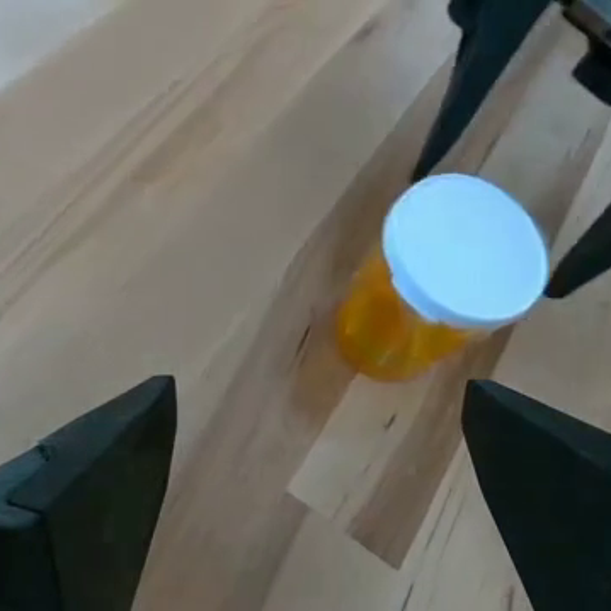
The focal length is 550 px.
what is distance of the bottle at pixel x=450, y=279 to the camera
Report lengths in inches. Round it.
5 inches
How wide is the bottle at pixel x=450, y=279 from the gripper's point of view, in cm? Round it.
4 centimetres
